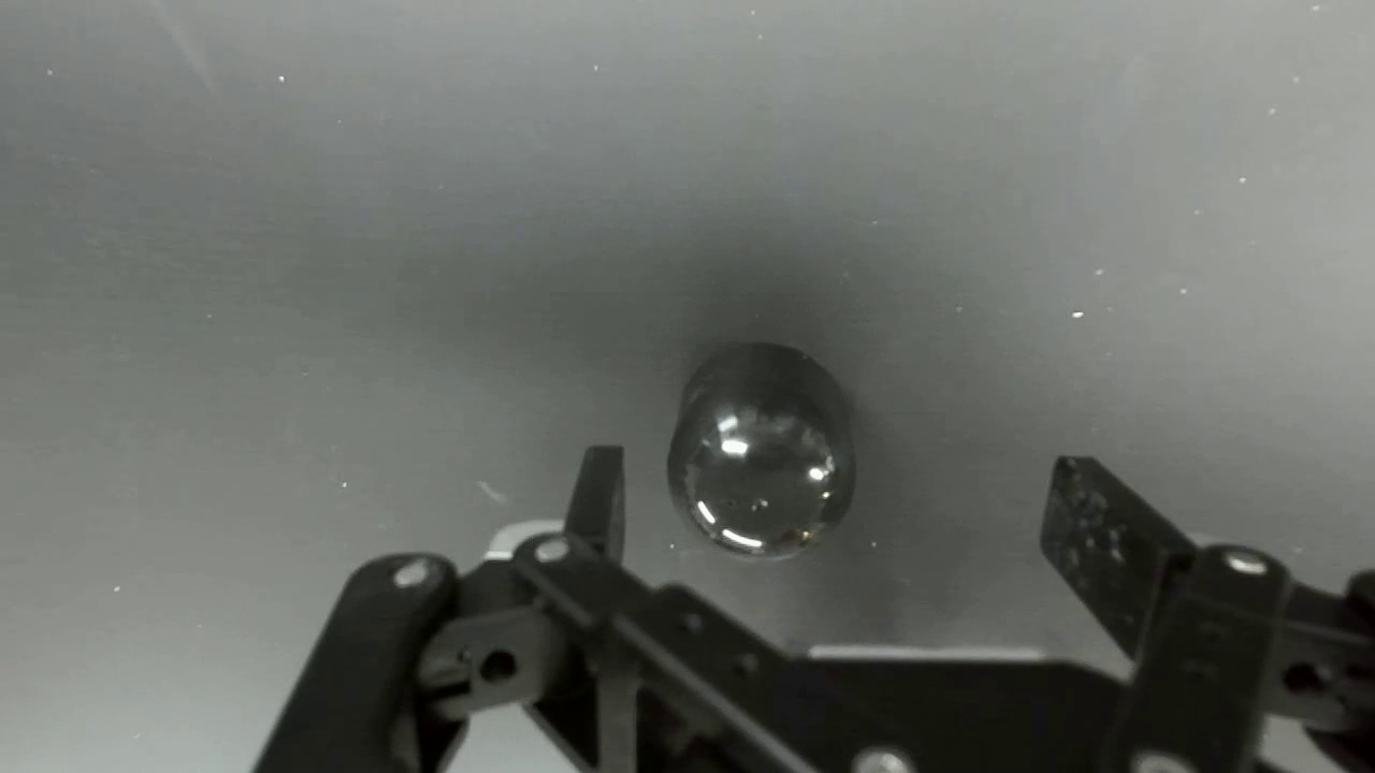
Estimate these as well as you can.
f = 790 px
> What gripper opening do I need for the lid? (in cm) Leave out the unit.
4.8
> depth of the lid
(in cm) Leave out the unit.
20.1
